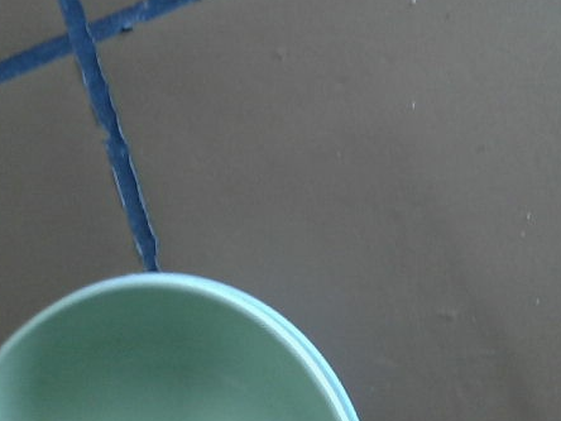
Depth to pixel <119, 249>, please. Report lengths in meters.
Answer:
About 0.255m.
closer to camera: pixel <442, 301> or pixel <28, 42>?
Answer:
Closer: pixel <442, 301>
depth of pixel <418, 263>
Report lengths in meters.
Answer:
Maybe 0.233m.
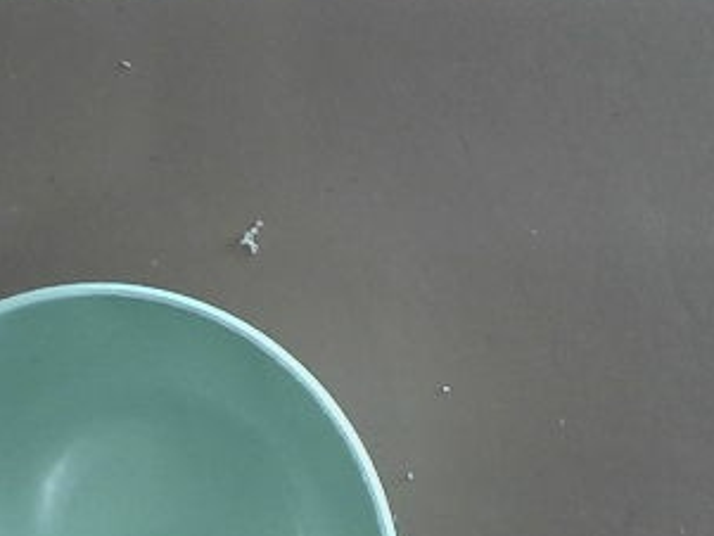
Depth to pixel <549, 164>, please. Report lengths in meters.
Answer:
About 0.284m.
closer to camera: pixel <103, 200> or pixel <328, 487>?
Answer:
Closer: pixel <328, 487>
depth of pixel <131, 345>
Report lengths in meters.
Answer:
Maybe 0.261m.
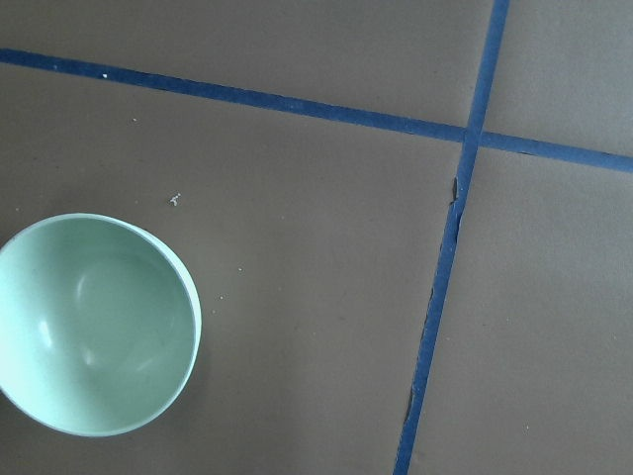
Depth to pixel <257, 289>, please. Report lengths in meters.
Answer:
About 0.316m.
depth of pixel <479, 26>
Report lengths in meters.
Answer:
Maybe 0.292m.
